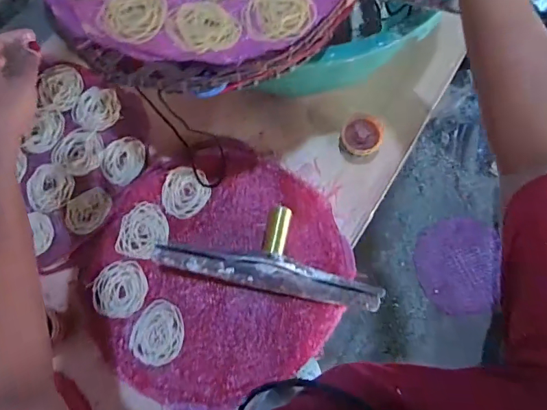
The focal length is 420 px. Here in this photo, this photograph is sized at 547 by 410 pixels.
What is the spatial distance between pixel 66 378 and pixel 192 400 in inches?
7.03

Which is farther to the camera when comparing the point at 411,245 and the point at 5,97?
the point at 411,245

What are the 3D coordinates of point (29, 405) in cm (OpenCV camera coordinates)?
(-20.9, 17.3, 36.5)

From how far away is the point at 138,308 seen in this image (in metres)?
0.623

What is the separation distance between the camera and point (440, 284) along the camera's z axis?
158.1 cm

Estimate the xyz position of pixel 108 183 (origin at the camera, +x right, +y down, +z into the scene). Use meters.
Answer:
(-0.263, -0.034, 0.674)

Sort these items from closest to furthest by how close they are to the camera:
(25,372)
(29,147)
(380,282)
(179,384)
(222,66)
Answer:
(25,372) < (222,66) < (179,384) < (29,147) < (380,282)

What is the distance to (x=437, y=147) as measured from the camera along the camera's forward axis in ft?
5.717

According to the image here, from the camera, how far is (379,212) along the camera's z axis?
5.371 feet

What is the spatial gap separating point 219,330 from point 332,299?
0.558 feet

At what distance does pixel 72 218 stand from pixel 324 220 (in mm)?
391

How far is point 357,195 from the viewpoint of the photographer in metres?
0.678

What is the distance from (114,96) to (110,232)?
0.788 feet

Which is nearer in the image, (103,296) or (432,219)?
(103,296)

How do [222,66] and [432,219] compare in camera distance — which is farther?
[432,219]

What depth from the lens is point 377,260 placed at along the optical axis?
1.597 m

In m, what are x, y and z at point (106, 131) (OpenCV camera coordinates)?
(-0.279, -0.122, 0.709)

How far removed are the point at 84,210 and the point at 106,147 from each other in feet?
0.363

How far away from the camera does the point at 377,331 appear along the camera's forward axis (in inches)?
60.79

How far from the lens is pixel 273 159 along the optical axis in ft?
2.254

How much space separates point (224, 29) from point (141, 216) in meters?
0.321

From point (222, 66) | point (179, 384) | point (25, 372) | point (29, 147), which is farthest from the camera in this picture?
point (29, 147)

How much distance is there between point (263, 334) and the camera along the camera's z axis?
1.995 ft
